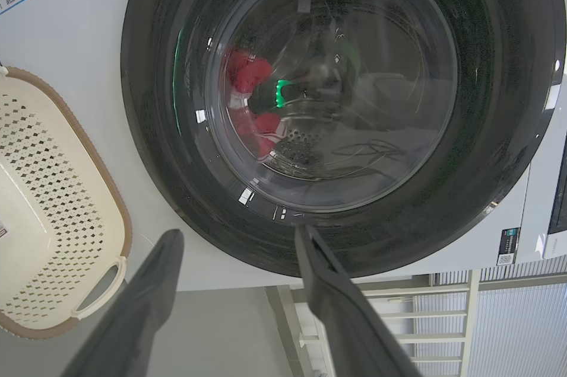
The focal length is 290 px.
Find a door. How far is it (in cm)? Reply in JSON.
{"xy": [492, 155], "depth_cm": 30.3}
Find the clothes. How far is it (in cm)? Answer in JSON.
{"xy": [252, 74], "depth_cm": 43.8}
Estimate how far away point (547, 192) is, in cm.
34.1
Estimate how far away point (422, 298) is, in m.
1.391
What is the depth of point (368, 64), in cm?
36.9
